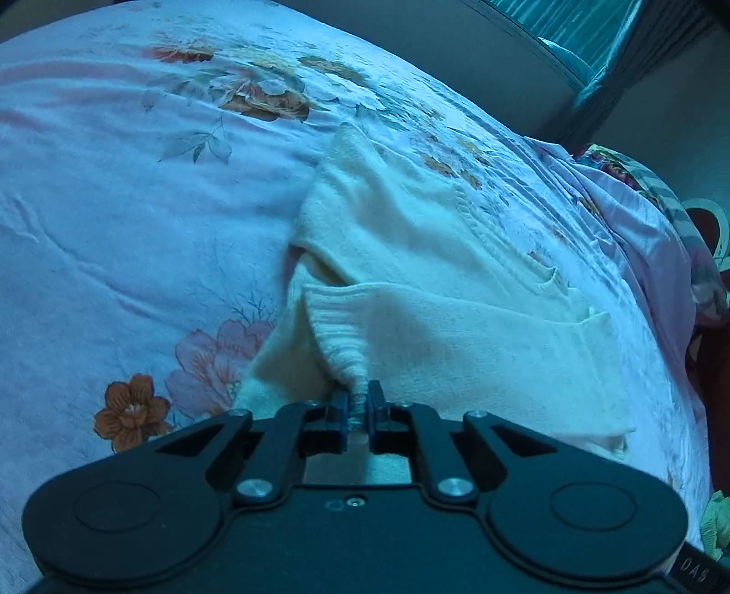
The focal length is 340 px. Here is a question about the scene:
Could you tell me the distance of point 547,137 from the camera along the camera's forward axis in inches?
58.60

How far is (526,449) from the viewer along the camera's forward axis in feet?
0.250

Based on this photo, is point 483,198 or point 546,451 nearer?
point 546,451

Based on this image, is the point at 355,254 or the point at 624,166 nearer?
the point at 355,254

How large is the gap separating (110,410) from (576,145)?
2.074 meters

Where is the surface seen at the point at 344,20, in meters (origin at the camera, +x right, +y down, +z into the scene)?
(-0.061, -1.436, 1.237)

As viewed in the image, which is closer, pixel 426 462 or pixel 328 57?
pixel 426 462

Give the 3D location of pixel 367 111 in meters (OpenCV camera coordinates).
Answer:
(0.013, -0.247, 0.374)

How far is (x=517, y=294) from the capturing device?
0.950ft

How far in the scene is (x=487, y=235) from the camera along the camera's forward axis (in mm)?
326

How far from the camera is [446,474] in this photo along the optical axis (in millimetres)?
63

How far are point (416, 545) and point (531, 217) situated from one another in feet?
1.715

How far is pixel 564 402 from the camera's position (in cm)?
22.7

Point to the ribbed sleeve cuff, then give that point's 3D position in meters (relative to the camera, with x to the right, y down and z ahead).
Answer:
[340,338], at (-0.007, 0.013, 0.154)

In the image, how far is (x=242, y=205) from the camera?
20.0 cm

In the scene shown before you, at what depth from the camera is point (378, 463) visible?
137 mm

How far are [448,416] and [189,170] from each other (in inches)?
8.71

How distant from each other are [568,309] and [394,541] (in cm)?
38.9

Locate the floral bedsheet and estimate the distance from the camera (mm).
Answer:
(114, 219), 149 mm

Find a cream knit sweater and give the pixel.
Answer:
[410, 255]
